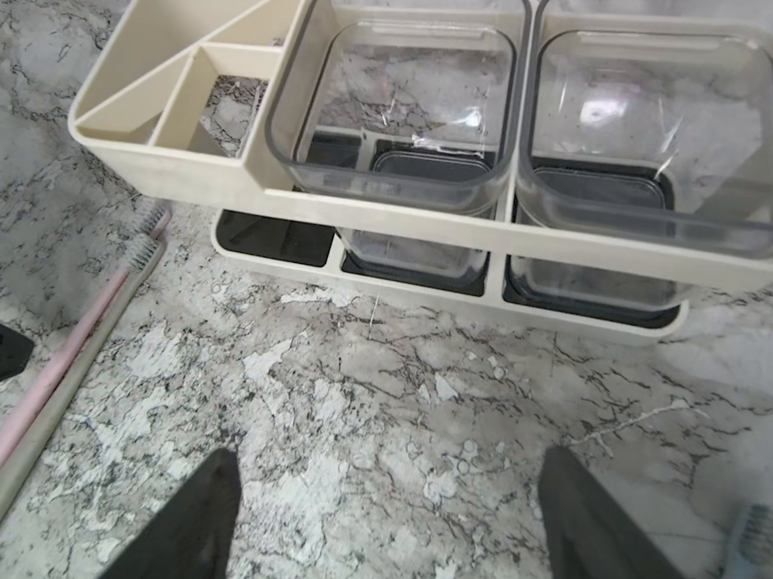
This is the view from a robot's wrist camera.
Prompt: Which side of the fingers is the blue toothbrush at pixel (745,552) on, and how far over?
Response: 128 millimeters to the right

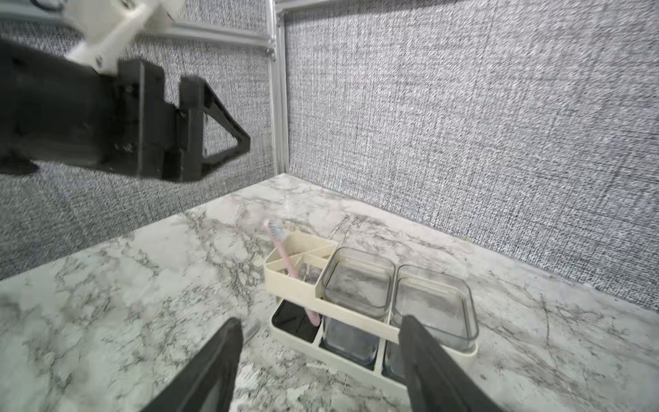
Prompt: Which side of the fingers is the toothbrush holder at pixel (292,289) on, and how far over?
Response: 34 millimeters to the left

